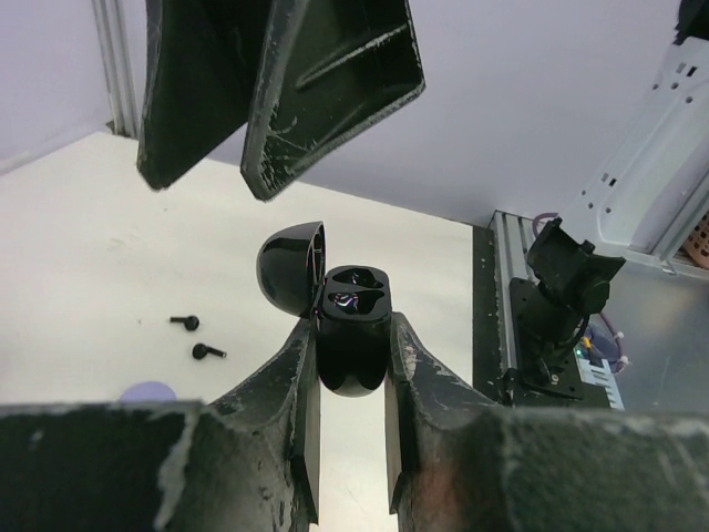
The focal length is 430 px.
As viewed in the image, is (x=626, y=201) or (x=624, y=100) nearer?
(x=626, y=201)

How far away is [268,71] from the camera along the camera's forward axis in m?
0.130

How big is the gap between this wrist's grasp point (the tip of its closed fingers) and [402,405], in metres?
0.060

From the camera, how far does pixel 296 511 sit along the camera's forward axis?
80mm

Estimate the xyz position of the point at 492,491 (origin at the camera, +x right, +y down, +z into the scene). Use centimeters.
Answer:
(1.3, 2.3, 4.3)

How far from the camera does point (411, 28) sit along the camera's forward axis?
0.150m

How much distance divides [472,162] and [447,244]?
0.176 meters

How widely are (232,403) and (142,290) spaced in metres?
0.473

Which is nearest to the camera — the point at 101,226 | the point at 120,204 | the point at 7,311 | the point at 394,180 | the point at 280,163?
the point at 280,163

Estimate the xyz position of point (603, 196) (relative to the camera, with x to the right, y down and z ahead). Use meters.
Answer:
(0.236, -0.067, 0.419)

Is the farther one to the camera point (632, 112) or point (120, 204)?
point (632, 112)

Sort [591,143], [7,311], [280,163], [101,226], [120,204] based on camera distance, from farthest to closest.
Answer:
[591,143], [120,204], [101,226], [7,311], [280,163]

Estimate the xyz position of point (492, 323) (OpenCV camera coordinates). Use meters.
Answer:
(0.170, 0.075, 0.561)

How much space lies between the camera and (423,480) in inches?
2.69

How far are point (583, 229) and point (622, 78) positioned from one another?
1.176 feet

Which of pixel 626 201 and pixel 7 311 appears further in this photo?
pixel 7 311

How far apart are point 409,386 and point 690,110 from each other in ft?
1.347

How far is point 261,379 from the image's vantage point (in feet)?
0.296

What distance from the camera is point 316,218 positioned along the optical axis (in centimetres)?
67.3

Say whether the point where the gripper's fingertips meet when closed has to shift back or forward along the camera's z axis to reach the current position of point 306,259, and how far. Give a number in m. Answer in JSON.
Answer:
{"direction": "back", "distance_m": 0.034}

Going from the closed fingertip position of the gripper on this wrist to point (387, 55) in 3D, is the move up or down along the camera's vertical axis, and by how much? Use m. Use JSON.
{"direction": "up", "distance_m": 0.097}

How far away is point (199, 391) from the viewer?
0.402 metres

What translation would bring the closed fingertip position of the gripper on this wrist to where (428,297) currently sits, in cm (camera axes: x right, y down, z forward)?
(9.1, 2.4, 42.3)

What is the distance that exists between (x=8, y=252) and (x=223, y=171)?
13.13 inches

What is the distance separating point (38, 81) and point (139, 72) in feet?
0.574

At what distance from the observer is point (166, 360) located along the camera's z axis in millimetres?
423

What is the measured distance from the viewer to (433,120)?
0.730 meters
